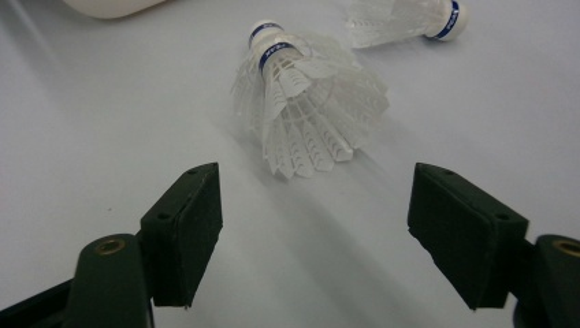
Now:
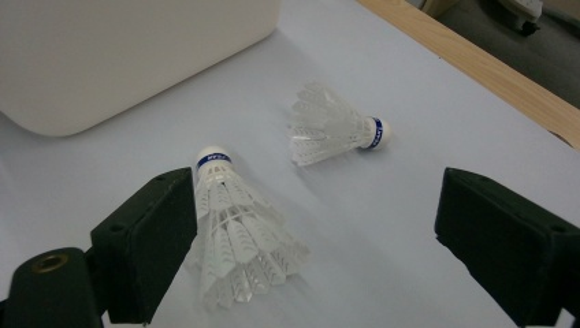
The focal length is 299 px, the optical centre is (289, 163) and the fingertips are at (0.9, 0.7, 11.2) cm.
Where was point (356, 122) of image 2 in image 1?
[428, 4]
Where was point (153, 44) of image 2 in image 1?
out of view
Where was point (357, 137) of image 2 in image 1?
[425, 22]
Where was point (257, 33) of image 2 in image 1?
out of view
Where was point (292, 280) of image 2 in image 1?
[359, 160]
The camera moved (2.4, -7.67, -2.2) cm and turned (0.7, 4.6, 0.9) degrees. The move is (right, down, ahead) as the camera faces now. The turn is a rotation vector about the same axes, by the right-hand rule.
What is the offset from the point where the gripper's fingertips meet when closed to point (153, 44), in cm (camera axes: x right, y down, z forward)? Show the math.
Match in image 1: out of view, so can't triangulate
Depth by eye ~ 21.0 cm
Right of the camera ~ -9.6 cm
Down from the camera ~ -8.5 cm
From the fingertips = (right, down, depth) - fingertips = (-9.6, -8.5, 21.0) - (0.9, 0.7, 11.2) = (-10.5, -9.2, 9.8) cm
Would the fingertips close on that exact spot? no
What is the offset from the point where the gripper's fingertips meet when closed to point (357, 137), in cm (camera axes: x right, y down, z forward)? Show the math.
Match in image 1: (425, 22)
Lens distortion: small
Without the rotation = (425, 22) rotated by (-0.7, -4.6, -0.9) degrees = (394, 29)
Disparity in y = 29 - 137 = -108 px
Pixels from centre = 29 - 163 = -134 px
Depth = (focal length * move down - pixels from centre * move ahead) / disparity = (299 * (-7.67) - (-134) * (-2.2)) / (-108) = (-2293.33 - 294.8) / (-108) = -2588.13 / (-108) = 24.0 cm
Right of the camera = (x - centre x) * depth / focal length = (357 - 289) * 24.0 / 299 = 5.5 cm
Down from the camera = (y - centre y) * depth / focal length = (137 - 163) * 24.0 / 299 = -2.1 cm
From the fingertips = (right, down, depth) - fingertips = (5.5, -2.1, 24.0) - (0.9, 0.7, 11.2) = (4.6, -2.8, 12.8) cm
Would the fingertips close on that exact spot? no
